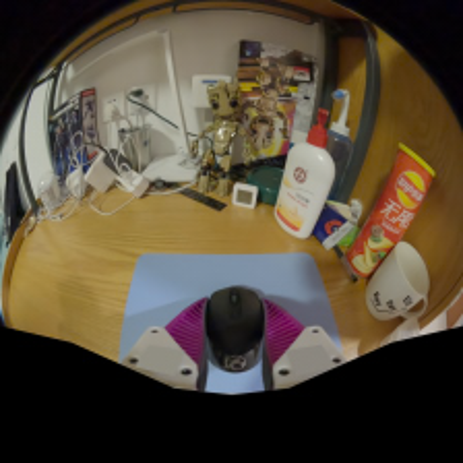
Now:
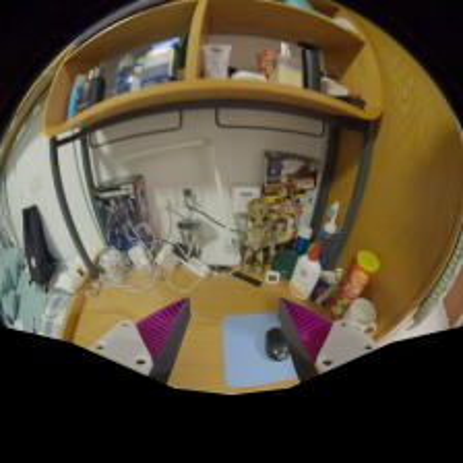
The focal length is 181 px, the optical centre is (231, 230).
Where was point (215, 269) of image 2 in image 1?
[158, 186]
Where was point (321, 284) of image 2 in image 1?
[331, 215]
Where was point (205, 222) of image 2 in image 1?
[157, 129]
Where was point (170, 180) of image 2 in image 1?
[121, 85]
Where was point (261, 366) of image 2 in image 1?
hidden
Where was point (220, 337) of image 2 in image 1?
[126, 292]
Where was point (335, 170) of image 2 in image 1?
[338, 74]
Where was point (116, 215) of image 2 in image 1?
[62, 135]
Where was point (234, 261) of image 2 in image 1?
[188, 176]
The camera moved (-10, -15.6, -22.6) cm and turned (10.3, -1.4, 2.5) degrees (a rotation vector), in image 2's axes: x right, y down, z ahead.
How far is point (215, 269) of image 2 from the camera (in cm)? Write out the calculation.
Match in image 1: (158, 186)
Lens distortion: too large to triangulate
Depth by eye ≈ 60.0 cm
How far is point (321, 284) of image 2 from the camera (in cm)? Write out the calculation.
Match in image 1: (331, 215)
Lens distortion: too large to triangulate
Depth by eye ≈ 51.8 cm
